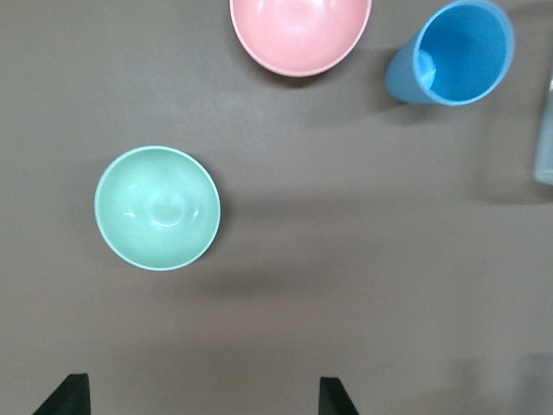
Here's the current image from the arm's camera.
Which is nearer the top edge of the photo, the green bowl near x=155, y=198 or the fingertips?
the green bowl near x=155, y=198
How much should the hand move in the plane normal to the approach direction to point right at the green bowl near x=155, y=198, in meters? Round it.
left: 0.08, up: 0.08
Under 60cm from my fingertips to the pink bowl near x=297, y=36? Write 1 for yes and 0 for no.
1
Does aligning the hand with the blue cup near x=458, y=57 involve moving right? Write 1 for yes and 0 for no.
1
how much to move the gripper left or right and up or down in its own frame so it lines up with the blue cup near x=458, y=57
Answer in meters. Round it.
right: 0.24, up: 0.22
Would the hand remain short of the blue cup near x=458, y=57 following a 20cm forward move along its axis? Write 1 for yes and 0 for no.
1
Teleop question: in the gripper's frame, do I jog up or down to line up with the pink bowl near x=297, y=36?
up
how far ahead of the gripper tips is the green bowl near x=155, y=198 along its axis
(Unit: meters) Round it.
0.31
